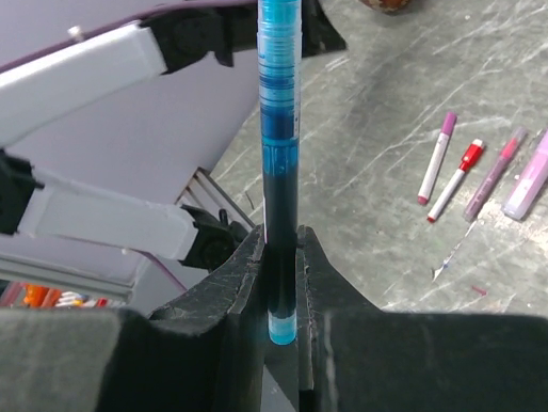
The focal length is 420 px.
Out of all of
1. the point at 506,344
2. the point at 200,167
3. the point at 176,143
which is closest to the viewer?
the point at 506,344

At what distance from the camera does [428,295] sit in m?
0.467

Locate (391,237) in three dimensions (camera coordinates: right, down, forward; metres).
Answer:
(0.149, 0.039, 0.523)

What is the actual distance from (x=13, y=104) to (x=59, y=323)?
0.433m

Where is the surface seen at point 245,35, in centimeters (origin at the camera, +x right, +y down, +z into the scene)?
(-3.2, -19.6, 47.5)

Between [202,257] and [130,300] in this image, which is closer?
[202,257]

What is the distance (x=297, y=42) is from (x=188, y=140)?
77.0 centimetres

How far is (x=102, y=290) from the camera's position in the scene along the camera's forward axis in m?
0.857

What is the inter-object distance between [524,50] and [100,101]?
2.111 ft

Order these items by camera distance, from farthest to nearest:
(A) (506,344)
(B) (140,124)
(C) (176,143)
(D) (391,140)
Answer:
(C) (176,143) → (B) (140,124) → (D) (391,140) → (A) (506,344)

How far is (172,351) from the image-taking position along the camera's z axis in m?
0.043

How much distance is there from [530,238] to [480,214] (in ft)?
0.192

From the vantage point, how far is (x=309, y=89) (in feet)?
2.397

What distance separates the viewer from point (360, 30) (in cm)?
69.4

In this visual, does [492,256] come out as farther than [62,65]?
Yes

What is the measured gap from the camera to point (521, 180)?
0.423m

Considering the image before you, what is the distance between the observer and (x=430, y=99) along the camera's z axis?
1.809ft

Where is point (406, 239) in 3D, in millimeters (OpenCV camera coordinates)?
(163, 41, 507)

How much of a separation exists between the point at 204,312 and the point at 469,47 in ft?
1.914

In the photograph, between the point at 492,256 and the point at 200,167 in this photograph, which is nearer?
the point at 492,256

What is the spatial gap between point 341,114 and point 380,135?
0.090 m

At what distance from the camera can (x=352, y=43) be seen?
695 mm

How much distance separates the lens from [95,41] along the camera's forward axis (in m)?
0.415
